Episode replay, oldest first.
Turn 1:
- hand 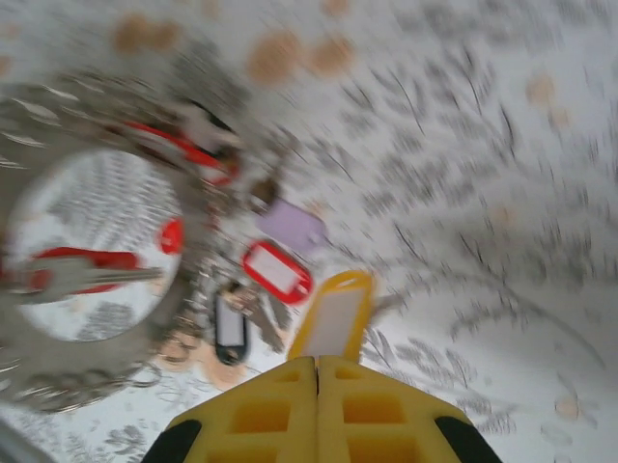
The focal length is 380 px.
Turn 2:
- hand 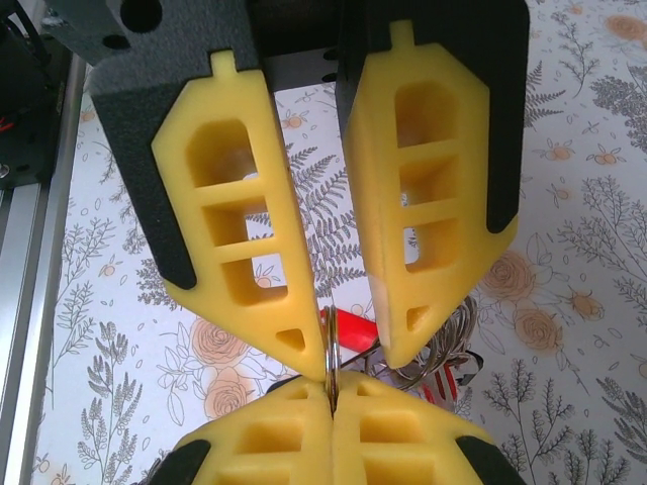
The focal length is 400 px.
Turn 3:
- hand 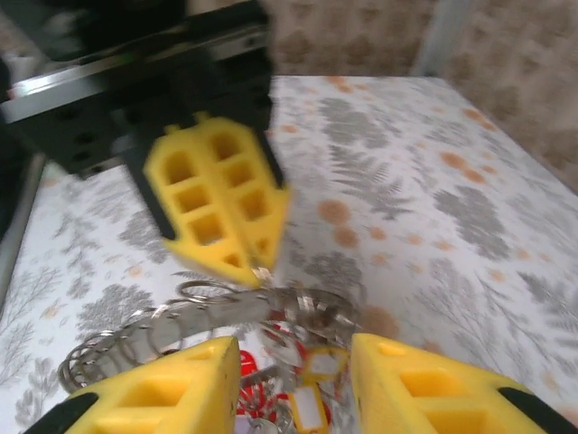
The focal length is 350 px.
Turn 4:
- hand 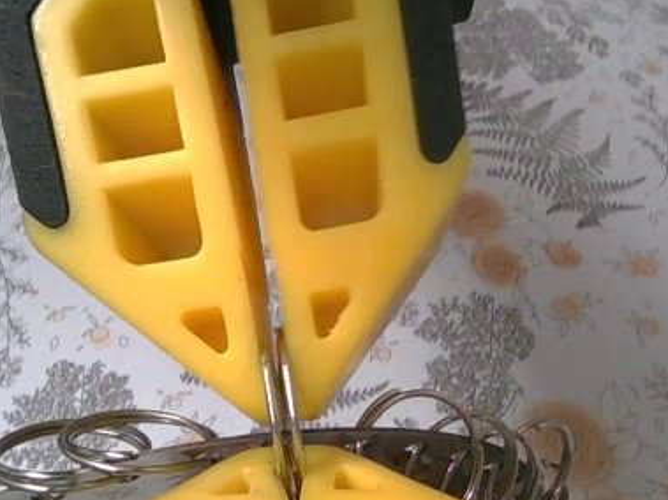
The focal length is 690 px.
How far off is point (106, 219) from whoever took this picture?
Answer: 8.3 centimeters
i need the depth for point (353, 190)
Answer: 9.2 centimeters
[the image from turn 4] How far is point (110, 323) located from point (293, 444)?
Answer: 28.6 centimeters
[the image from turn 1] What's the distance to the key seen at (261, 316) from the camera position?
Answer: 22.0 centimeters
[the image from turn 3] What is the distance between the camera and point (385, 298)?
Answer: 34.5 centimeters
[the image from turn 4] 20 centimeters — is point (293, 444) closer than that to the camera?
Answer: yes
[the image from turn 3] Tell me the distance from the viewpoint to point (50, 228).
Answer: 35.0 centimeters
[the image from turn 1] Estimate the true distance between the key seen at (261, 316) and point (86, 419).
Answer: 15.3 centimeters
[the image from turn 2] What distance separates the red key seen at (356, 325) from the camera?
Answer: 24.5 centimeters
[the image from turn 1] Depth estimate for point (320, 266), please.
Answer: 21.4 centimeters
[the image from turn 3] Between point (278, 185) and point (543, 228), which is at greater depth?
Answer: point (543, 228)
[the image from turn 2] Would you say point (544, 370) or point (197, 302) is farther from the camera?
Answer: point (544, 370)
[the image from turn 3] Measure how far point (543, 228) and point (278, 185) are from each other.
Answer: 45.8 centimeters
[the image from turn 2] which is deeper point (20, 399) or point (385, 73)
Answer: point (20, 399)
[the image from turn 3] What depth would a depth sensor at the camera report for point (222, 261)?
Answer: 12.6 centimeters
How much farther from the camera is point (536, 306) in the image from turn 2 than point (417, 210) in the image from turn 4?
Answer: 17.4 centimeters
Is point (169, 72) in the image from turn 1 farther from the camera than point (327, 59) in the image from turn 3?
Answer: no
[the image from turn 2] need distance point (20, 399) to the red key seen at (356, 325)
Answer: 21.4 centimeters
